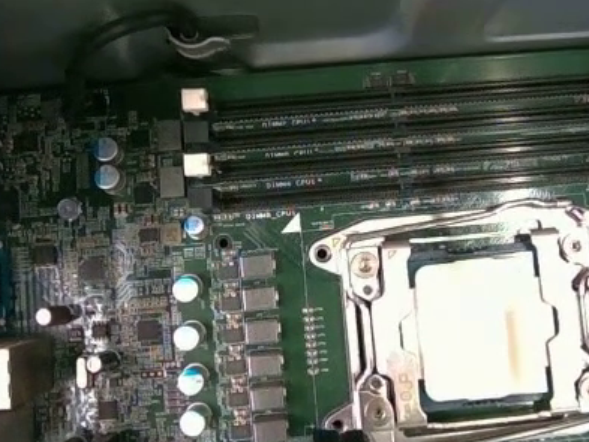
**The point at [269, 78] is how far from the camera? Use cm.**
19.9

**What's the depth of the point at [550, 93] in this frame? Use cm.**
19.5

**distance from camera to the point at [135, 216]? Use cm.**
19.6

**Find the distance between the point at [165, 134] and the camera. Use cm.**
19.3

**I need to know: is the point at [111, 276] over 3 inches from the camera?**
yes

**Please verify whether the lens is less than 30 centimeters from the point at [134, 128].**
yes

